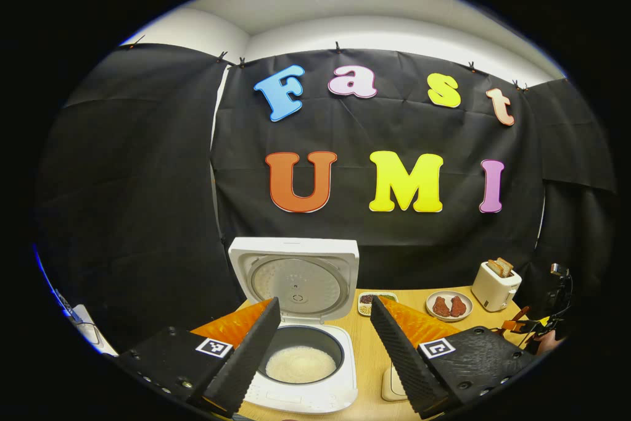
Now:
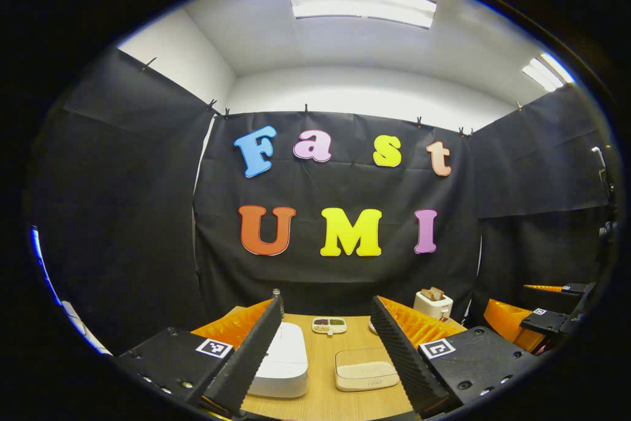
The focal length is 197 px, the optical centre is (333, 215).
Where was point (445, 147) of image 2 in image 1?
[505, 95]
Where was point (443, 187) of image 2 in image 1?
[508, 138]
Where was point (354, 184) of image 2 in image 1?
[408, 123]
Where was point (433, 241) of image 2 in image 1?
[499, 199]
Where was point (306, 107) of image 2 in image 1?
[337, 45]
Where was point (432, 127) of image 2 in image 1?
[487, 74]
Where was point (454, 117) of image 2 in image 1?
[505, 71]
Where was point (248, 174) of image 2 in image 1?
[274, 117]
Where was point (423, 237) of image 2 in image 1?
[489, 193]
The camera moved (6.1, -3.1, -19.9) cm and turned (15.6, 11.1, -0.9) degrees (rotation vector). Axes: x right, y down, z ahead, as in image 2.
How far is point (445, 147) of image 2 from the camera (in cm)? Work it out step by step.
Same point in image 1: (505, 95)
Lens distortion: too large to triangulate
Depth ≈ 105.6 cm
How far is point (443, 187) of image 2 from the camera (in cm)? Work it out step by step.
Same point in image 1: (508, 138)
Lens distortion: too large to triangulate
Depth ≈ 101.9 cm
